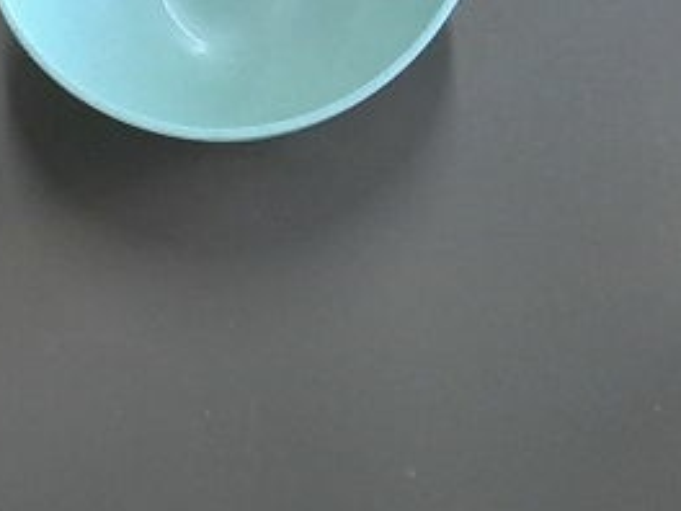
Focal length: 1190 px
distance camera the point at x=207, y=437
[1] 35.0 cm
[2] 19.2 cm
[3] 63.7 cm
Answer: [1]
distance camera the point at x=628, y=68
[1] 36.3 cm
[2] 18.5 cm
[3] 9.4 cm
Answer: [1]
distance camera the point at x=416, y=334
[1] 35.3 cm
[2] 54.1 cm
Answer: [1]
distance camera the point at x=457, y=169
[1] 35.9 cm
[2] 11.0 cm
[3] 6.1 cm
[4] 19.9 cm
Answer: [1]
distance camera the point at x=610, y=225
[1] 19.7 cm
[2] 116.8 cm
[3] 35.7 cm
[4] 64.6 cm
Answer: [3]
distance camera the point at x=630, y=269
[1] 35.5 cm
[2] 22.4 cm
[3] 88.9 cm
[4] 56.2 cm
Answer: [1]
